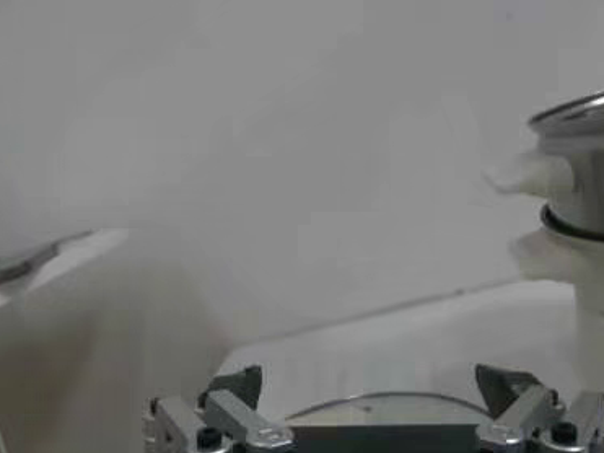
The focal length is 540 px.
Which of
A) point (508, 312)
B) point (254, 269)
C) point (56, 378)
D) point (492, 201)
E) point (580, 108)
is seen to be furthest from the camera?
point (56, 378)

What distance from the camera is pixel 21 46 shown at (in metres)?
0.731

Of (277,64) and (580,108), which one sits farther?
(277,64)

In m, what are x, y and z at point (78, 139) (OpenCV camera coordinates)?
(-0.297, -0.115, 0.743)

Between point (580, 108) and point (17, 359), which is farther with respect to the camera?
point (17, 359)

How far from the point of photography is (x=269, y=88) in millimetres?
689

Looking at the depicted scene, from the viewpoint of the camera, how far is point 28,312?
2.653ft

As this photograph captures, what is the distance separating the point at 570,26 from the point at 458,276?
33.0 centimetres

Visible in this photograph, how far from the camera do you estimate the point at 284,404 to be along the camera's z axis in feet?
1.798

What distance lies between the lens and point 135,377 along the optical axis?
2.641 feet

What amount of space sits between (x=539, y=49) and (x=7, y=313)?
2.676 ft

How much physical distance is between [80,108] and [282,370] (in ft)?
1.425

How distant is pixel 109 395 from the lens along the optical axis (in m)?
0.818

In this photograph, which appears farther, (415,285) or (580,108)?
(415,285)

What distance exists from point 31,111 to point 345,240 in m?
0.454

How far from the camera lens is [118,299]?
783mm

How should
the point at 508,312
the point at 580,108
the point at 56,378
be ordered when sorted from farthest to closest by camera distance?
the point at 56,378
the point at 508,312
the point at 580,108

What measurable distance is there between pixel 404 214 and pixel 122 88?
0.401 metres

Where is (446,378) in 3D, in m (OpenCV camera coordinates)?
(0.139, 0.145, 0.496)

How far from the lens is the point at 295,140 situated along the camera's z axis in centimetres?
69.6

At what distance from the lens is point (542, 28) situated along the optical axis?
2.030 ft

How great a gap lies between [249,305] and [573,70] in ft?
1.683

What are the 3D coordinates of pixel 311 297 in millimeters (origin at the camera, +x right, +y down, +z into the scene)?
(15, 98, 737)
